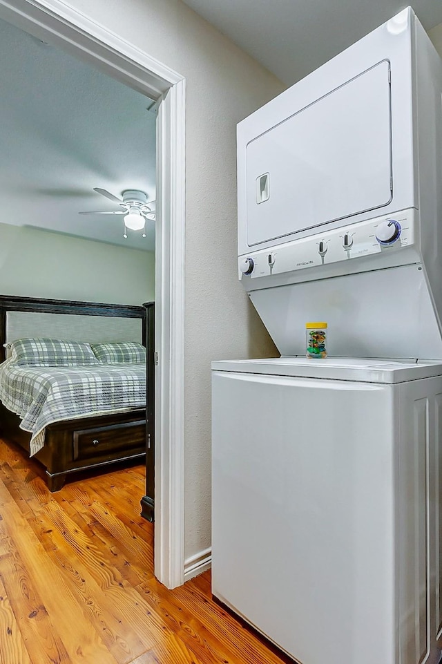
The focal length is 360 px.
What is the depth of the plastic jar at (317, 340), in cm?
126.7
